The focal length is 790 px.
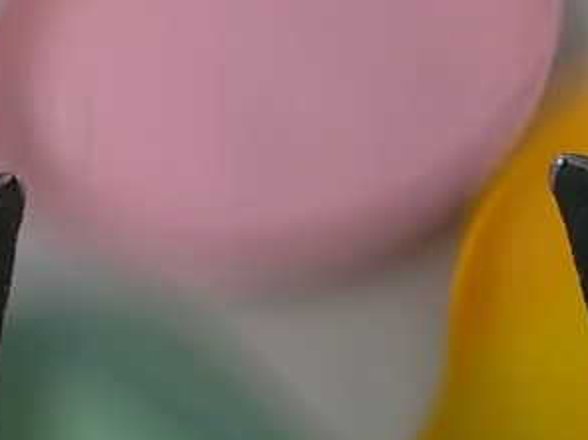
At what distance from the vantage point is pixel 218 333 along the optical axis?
204mm

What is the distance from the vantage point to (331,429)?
7.33 inches

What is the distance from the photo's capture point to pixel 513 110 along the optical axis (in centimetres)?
20.6

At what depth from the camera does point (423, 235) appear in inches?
8.13

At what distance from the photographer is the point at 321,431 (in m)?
0.186

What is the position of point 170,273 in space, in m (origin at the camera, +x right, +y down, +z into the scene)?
(-0.034, 0.015, 0.215)

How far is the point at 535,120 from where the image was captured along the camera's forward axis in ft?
0.686

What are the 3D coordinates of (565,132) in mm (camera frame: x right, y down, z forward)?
(68, -23, 205)

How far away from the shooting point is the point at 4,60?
0.258 metres

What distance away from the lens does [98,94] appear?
0.257 metres

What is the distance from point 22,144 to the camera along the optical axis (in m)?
0.246

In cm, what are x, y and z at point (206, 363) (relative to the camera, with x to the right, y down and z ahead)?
(-2.2, 3.6, 20.0)
